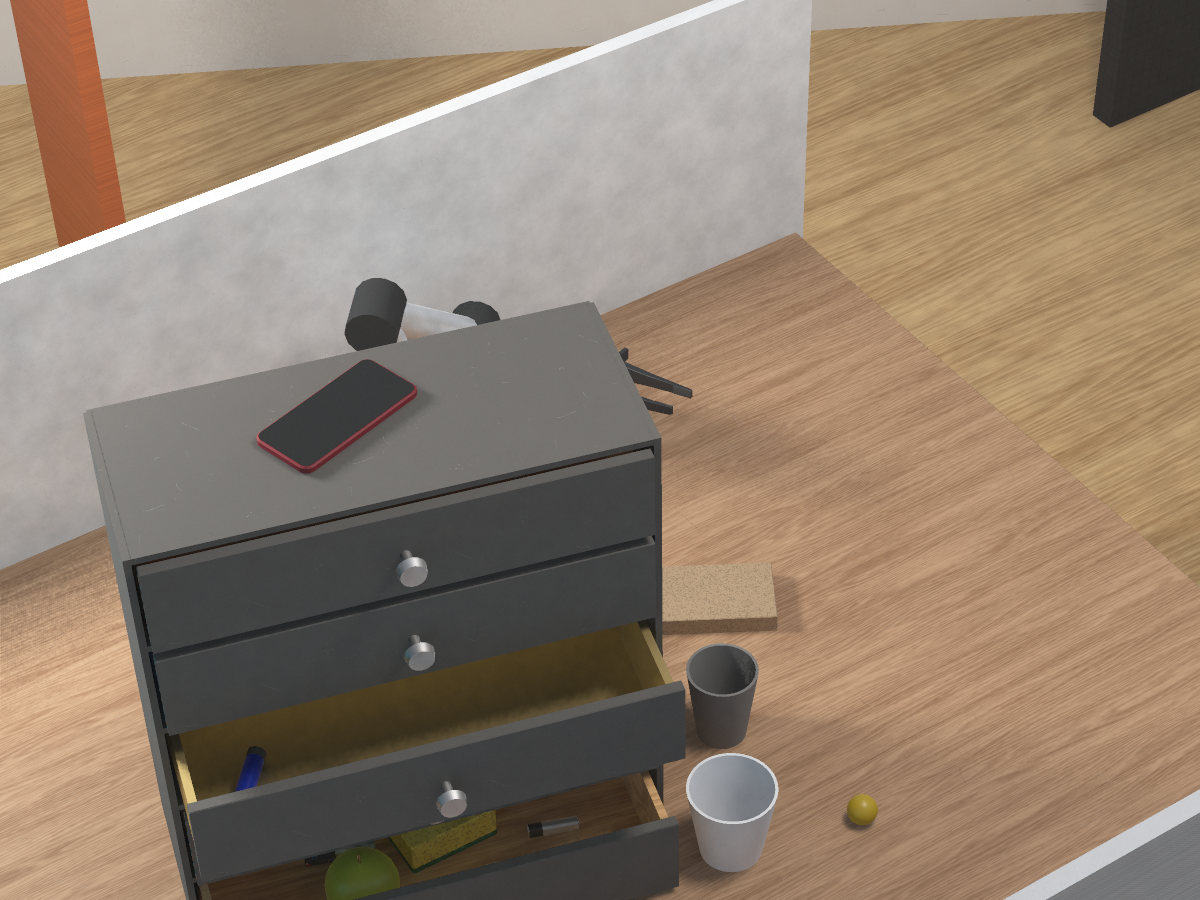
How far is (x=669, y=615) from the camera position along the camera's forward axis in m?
2.89

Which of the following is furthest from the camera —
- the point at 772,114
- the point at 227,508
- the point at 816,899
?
the point at 772,114

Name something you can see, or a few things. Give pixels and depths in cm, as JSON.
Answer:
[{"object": "ball", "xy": [862, 809], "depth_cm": 267.7}, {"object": "cup", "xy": [722, 693], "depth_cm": 279.4}]

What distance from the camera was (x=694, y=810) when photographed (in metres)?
2.60

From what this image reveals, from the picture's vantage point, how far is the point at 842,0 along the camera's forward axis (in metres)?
5.26

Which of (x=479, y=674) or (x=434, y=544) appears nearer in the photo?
(x=434, y=544)

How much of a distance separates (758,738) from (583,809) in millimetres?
207

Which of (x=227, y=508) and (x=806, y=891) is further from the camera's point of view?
(x=806, y=891)

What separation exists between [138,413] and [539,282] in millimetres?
910

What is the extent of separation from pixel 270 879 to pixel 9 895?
25.9 centimetres

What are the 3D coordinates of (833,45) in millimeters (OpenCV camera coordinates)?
(458, -793, 5268)

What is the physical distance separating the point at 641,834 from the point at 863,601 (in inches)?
19.05

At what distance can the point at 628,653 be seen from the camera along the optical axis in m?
2.57

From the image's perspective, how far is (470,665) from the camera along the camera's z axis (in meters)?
2.57

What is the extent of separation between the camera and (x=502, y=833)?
2687 millimetres

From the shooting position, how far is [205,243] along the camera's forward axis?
2.88m

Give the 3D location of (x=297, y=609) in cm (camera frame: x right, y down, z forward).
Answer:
(-26.1, 13.8, 231.7)

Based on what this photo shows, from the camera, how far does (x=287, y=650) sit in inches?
92.37
